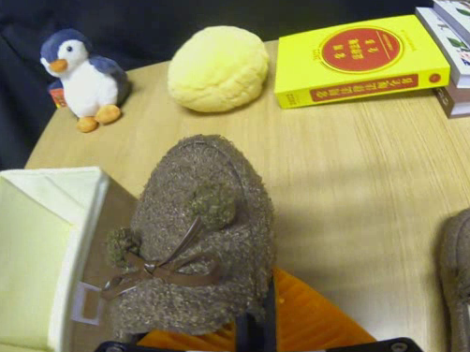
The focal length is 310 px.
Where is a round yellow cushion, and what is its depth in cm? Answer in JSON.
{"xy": [218, 69], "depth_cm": 43.7}
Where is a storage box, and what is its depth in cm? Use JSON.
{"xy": [23, 265], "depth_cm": 28.1}
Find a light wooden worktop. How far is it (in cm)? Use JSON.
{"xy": [380, 172], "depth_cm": 37.0}
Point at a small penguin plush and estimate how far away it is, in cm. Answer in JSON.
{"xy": [83, 77], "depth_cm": 50.5}
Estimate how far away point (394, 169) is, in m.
0.367
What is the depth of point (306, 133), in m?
0.437
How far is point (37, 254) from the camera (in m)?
0.312
